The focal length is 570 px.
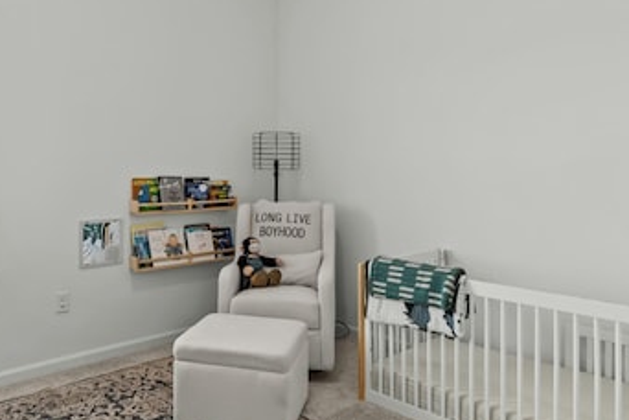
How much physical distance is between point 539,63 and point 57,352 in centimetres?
300

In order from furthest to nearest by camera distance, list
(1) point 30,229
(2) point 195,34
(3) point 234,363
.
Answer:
1. (2) point 195,34
2. (1) point 30,229
3. (3) point 234,363

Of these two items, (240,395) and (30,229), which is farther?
(30,229)

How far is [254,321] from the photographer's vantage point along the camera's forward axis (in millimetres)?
2773

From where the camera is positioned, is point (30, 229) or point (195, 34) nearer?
point (30, 229)

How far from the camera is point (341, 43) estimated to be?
12.6 feet

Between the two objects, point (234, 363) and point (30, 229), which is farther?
point (30, 229)

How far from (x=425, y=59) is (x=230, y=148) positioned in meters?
1.45

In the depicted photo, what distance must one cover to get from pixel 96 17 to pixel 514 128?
241cm

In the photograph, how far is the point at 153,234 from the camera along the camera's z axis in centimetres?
353

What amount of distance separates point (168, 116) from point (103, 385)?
1.65 meters

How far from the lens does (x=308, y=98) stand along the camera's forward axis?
4.07 meters

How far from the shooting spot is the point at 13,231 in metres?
2.90

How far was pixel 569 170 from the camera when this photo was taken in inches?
115

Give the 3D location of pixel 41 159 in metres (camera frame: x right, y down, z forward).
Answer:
(-1.50, -0.28, 2.97)

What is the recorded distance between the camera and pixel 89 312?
10.7 ft

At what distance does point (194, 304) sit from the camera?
381 cm

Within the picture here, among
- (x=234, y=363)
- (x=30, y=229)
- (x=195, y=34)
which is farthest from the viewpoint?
(x=195, y=34)

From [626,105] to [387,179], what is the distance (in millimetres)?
1373

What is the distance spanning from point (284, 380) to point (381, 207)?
5.17 ft

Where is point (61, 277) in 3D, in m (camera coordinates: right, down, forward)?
(-1.43, 0.38, 3.12)

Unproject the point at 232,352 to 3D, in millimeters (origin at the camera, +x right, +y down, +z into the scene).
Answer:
(-355, 595, 2443)

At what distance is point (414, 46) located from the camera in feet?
11.4
